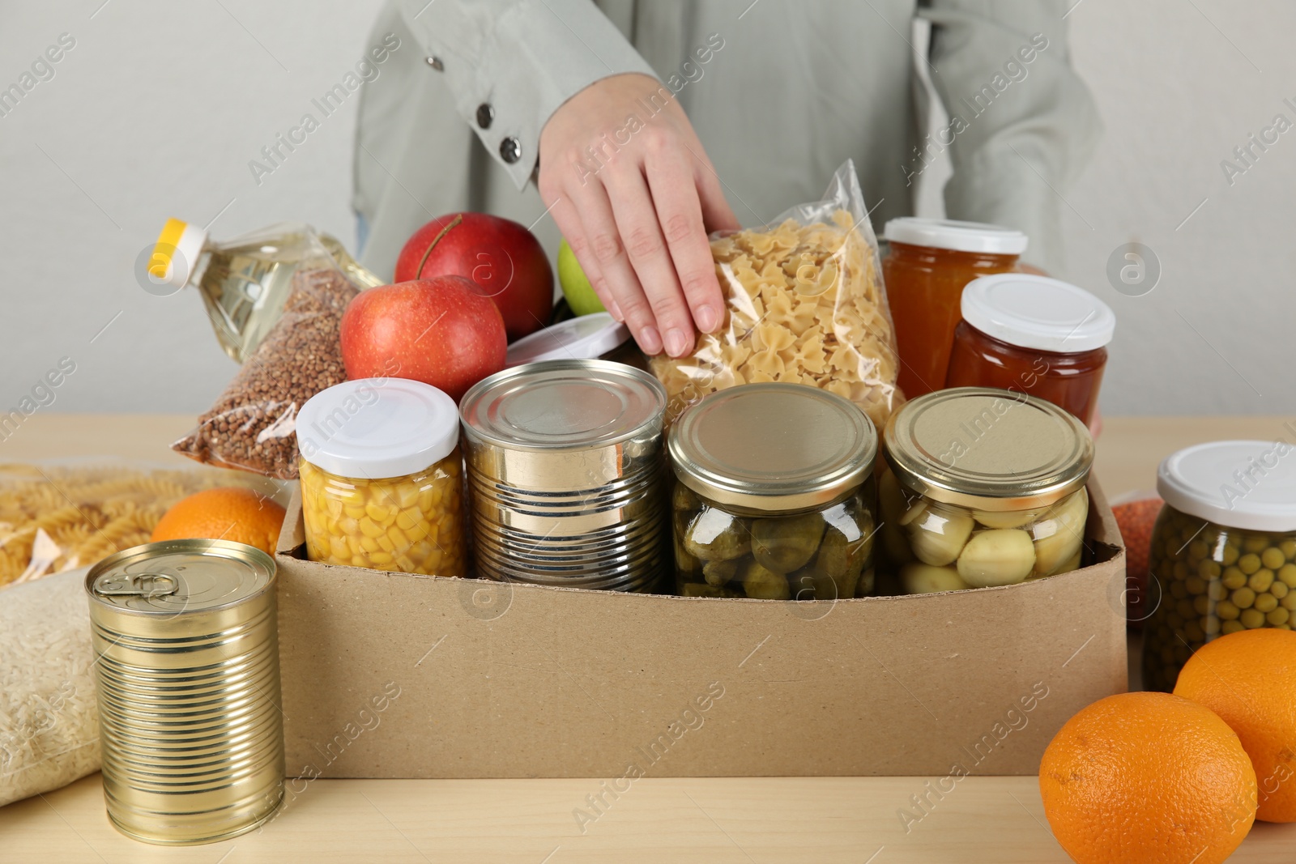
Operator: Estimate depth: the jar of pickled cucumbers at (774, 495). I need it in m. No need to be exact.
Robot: 0.60 metres from the camera.
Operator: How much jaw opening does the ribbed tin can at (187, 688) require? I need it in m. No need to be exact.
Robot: I'd put it at 0.07 metres.
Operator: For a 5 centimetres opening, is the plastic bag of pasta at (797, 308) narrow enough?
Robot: no
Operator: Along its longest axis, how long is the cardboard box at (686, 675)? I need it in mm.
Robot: 367 millimetres end to end.
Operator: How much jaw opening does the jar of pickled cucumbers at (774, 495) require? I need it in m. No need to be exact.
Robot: 0.09 metres or so.
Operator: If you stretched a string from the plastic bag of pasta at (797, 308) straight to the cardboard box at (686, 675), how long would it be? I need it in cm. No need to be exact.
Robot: approx 19 centimetres
